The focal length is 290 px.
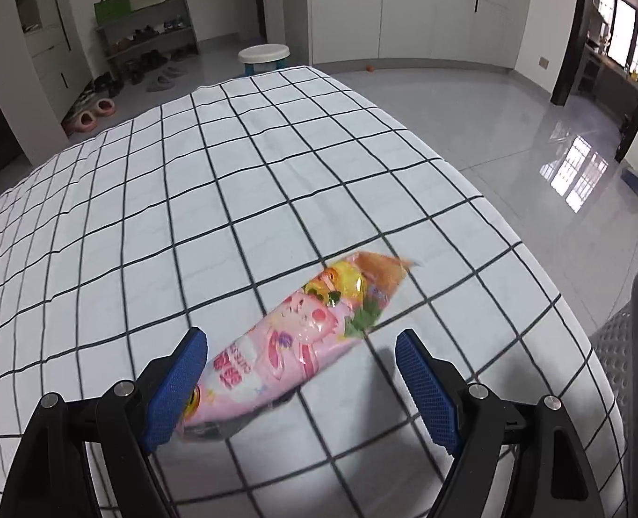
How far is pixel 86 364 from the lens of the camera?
112 millimetres

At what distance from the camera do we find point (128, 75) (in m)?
1.612

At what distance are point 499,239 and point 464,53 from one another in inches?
84.86

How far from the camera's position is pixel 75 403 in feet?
0.187

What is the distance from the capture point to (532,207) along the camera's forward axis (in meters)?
0.801

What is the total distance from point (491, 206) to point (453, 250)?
0.061m

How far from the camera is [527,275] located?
146 mm

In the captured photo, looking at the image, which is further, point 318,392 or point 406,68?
point 406,68

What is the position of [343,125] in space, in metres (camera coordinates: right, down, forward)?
(0.023, -0.116, 0.230)

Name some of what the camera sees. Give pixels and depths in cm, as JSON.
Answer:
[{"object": "checked tablecloth", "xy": [162, 224], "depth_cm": 16.8}, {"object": "pink snack wrapper", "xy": [293, 345], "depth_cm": 10.8}]

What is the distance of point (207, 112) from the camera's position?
25.0 centimetres

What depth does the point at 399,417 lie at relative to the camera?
0.108m

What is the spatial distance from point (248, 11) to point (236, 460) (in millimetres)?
2975

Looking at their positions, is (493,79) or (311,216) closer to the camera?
(311,216)

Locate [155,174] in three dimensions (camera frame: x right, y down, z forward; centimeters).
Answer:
(-13.2, -6.9, 19.8)

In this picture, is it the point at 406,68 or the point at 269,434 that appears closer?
the point at 269,434

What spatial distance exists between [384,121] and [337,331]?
203 mm

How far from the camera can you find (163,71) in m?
1.469
